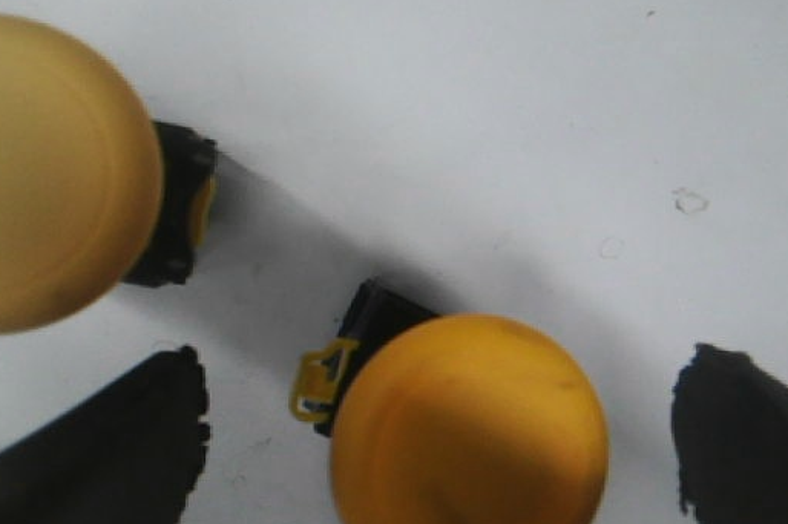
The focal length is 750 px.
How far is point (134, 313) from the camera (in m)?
0.163
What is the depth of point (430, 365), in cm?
10.1
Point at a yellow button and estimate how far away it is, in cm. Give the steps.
Pixel: (471, 455)
Opposite edges: (330, 458), (607, 458)
Span in pixels = 607 − 330 = 277 px
Actual span ≈ 3.8 cm
Distance from the camera = focal length × actual span / span in pixels = 750 × 3.8 / 277 = 10.3 cm
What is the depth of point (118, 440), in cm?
9.7
